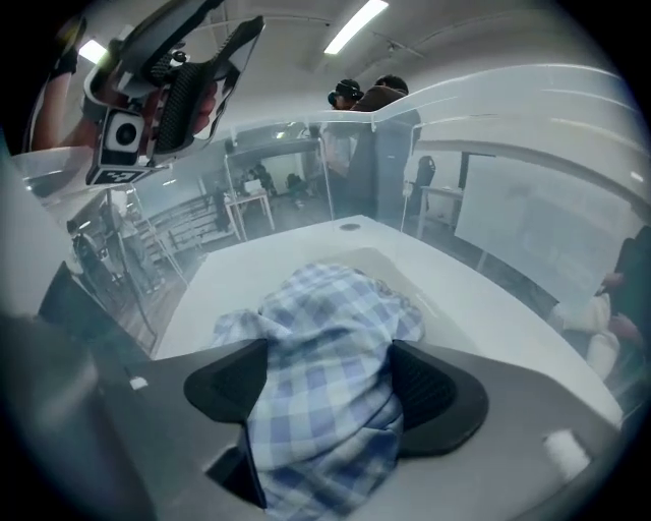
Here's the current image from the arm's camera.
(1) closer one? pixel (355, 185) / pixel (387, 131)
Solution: Pixel (387, 131).
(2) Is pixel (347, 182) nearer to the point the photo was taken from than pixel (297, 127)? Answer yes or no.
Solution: No.
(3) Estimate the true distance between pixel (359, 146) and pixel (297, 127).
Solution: Approx. 123 millimetres.
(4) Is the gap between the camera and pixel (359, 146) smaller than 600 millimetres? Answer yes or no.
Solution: Yes.
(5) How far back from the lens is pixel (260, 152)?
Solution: Approx. 234 millimetres.
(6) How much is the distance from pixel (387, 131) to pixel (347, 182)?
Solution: Approx. 125 millimetres.
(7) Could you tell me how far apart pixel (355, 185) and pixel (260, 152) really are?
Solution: Approx. 200 millimetres.
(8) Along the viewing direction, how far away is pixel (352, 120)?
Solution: Approx. 231 millimetres.
